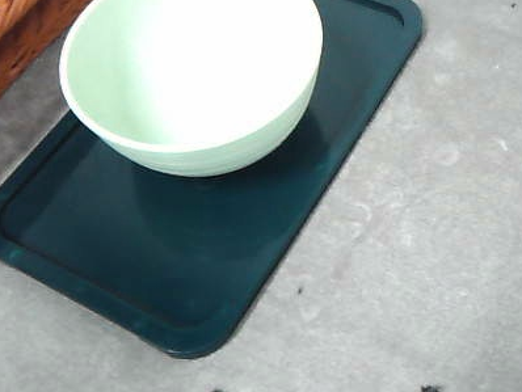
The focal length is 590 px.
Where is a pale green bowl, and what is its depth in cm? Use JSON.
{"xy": [188, 64], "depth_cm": 35.4}
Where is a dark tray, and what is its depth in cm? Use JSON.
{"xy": [171, 254], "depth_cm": 31.5}
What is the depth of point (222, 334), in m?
0.290
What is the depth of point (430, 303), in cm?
30.0
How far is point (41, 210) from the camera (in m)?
0.332
